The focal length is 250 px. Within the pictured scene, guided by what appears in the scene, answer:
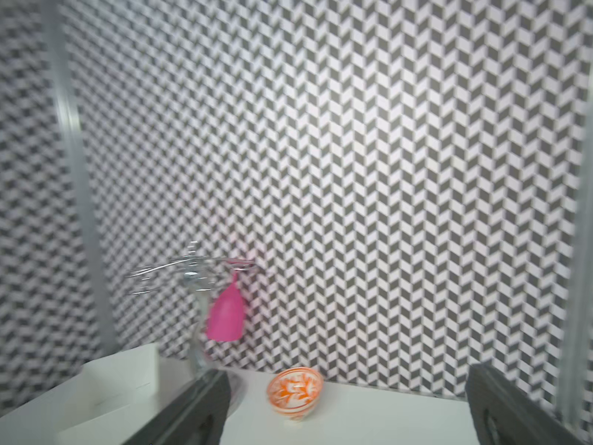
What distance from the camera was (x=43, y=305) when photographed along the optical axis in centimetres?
72.5

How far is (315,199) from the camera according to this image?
1.828 ft

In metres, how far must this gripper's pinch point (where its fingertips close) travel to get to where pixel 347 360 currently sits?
0.54

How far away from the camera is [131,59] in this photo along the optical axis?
684mm

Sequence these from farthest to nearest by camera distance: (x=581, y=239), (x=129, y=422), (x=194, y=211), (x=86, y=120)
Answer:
(x=86, y=120)
(x=194, y=211)
(x=129, y=422)
(x=581, y=239)

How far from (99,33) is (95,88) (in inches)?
4.76

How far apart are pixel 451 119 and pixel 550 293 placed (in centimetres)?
36.4

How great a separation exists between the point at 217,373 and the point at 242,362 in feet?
2.16

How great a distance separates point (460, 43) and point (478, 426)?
0.57m

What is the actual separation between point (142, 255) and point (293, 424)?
1.870 feet

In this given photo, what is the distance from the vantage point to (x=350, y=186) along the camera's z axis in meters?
0.53

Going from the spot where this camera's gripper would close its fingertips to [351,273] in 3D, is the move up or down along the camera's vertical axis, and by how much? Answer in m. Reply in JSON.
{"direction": "down", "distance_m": 0.055}

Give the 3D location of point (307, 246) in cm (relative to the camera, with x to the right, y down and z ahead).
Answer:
(3.1, 5.3, 57.5)

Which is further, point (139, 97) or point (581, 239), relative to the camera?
point (139, 97)

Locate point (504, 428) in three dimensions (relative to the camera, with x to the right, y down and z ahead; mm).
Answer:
(60, 56, 62)

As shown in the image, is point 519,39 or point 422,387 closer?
point 519,39

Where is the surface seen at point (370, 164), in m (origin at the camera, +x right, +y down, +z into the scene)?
(0.159, -0.113, 0.507)

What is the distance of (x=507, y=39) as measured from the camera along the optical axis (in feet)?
1.33

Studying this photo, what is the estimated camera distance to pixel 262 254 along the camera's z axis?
618 mm

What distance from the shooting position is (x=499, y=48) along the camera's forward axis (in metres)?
0.41

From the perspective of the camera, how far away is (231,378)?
615mm

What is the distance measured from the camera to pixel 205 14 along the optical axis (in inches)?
23.51

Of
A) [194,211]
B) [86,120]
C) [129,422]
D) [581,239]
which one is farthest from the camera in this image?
[86,120]

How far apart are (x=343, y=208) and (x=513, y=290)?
368mm

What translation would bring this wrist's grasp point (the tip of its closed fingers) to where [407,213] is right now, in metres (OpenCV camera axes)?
(0.219, -0.072, 0.398)

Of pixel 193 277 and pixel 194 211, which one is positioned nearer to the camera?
pixel 193 277

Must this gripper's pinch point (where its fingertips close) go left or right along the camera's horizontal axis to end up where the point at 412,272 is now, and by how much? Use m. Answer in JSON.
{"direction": "right", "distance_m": 0.235}
